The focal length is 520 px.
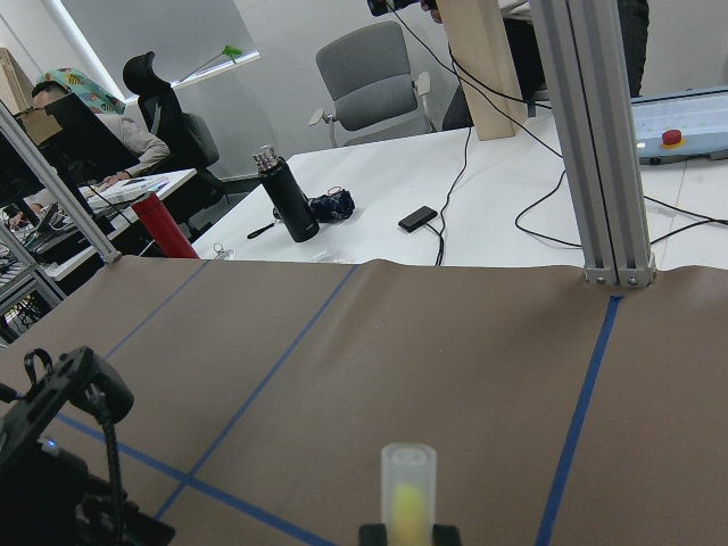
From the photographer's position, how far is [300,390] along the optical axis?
0.660 meters

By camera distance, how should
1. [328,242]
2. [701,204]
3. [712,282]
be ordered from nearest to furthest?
[712,282] < [701,204] < [328,242]

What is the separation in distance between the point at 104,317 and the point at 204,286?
25.1 centimetres

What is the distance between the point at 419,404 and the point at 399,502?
41.9 cm

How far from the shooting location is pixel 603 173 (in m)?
0.507

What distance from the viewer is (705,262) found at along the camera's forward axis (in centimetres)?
70.4

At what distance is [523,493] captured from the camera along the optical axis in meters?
0.443

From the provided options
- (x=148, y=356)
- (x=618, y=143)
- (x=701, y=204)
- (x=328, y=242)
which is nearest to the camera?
(x=618, y=143)

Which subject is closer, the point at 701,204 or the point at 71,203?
the point at 701,204

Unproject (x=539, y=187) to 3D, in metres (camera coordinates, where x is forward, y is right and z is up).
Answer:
(1.019, 0.341, 0.163)

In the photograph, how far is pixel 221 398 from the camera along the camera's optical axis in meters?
0.712

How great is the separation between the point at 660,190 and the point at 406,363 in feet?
1.814

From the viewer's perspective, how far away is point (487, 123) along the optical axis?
1.252 meters

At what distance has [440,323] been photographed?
653mm

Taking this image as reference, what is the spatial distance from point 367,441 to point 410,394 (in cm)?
7.0

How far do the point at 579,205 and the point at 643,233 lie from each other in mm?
68

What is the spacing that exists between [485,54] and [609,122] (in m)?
0.761

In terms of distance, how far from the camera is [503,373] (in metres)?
0.552

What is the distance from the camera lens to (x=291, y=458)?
0.576 meters

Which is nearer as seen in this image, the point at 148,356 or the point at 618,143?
the point at 618,143

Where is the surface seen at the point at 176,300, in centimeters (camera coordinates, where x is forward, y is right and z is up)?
(100.8, -36.0, -5.7)

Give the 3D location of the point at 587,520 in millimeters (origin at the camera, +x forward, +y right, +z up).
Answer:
(406, 173, -193)

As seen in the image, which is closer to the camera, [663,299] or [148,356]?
[663,299]
